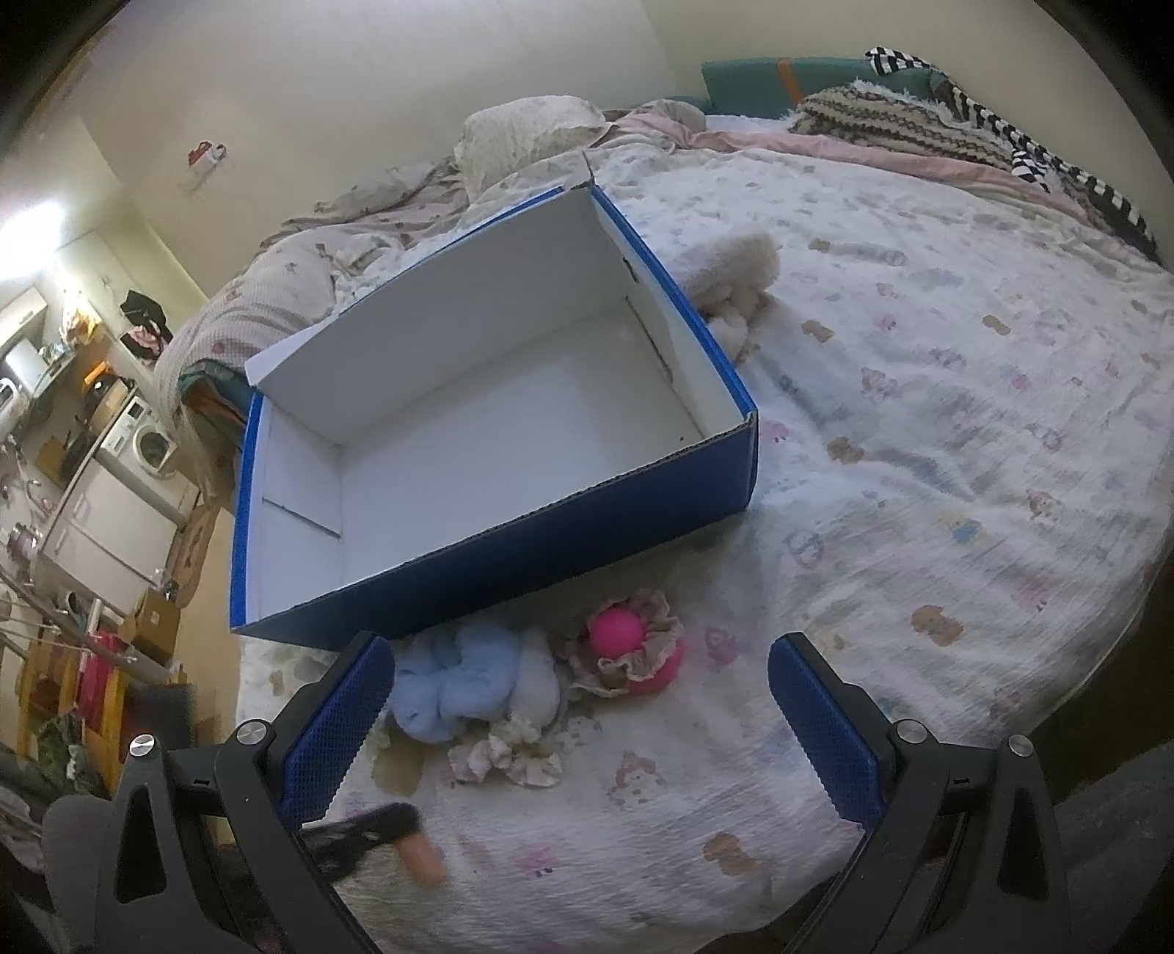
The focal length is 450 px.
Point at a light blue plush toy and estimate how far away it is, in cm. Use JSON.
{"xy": [456, 683], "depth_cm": 22.4}
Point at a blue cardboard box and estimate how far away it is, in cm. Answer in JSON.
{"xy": [470, 470], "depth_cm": 35.4}
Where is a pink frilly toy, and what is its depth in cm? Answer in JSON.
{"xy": [632, 646], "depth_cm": 22.0}
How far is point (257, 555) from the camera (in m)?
0.27
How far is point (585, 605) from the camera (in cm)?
27.7
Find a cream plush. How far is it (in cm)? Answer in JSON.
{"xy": [734, 279], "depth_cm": 31.8}
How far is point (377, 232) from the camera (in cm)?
103.9
